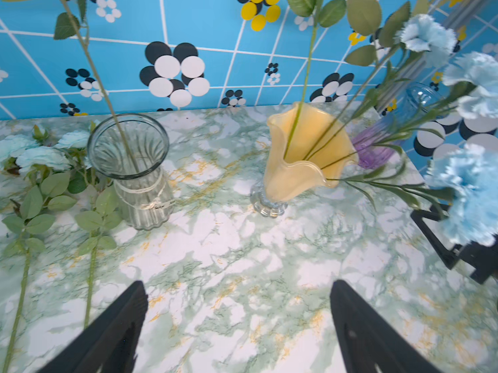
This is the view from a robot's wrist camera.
the green stem at (26, 267) horizontal side vs hand:
left
the green stem at (26, 267) ahead of fingertips along the approach axis:
19.4cm
fingertip-to-vase at (111, 150) distance:
27.8cm
